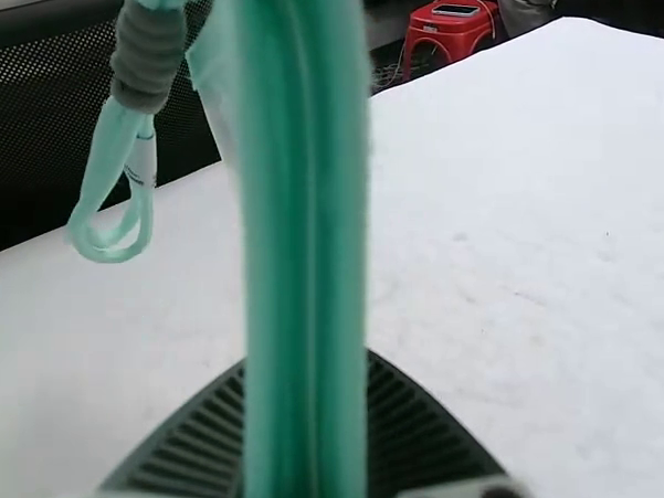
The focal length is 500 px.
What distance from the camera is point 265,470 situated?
0.09 m

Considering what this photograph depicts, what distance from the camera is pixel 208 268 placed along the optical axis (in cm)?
36.3

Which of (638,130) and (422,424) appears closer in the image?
(422,424)

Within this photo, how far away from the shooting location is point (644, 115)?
0.38m

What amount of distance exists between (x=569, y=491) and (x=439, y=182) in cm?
22.8

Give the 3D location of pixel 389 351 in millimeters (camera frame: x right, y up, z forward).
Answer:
(33, -59, 285)

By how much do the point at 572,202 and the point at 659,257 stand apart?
6.5 cm

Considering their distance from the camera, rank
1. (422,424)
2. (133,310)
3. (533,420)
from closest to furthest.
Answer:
1. (422,424)
2. (533,420)
3. (133,310)

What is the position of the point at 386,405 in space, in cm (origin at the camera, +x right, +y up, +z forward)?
(1.1, -3.1, 9.9)

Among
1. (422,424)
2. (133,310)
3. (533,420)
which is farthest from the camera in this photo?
(133,310)

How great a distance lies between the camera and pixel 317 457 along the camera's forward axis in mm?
89

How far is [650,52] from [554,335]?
1.066ft

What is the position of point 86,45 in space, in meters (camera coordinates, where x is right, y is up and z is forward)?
(-0.211, 0.175, 0.431)

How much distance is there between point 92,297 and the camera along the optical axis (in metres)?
0.37

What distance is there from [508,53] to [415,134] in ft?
0.51

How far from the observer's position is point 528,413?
0.24 m

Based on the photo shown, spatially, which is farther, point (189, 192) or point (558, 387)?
point (189, 192)

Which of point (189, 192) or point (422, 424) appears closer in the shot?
point (422, 424)

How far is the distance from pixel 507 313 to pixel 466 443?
0.21 metres

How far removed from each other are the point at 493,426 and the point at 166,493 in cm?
19.8

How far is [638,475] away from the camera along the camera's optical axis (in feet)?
0.69

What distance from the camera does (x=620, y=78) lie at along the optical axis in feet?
1.38

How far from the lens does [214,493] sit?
0.270 feet
